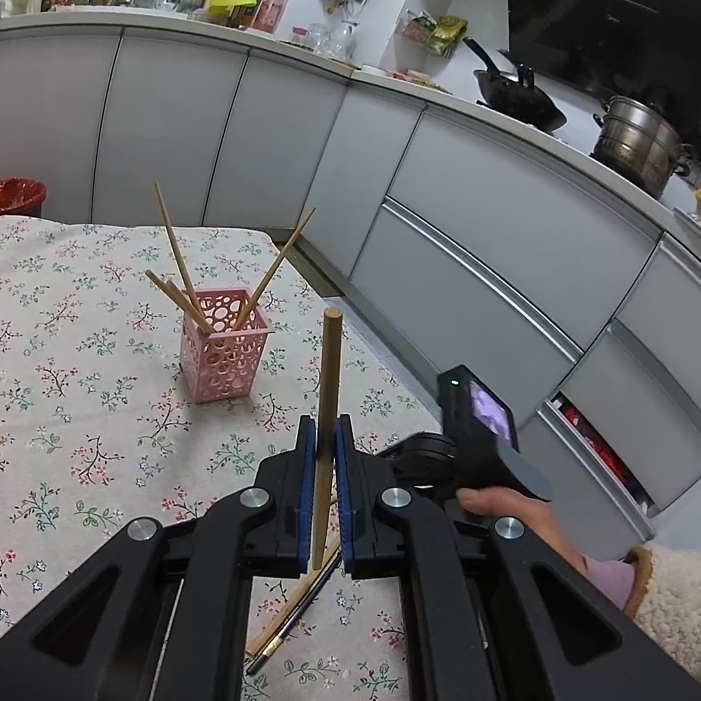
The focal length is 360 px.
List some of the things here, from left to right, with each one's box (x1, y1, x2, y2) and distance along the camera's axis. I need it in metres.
1. pink plastic basket: [180, 289, 273, 404], 0.351 m
2. glass cup: [306, 23, 332, 55], 1.168 m
3. black frying pan: [463, 37, 566, 133], 0.787 m

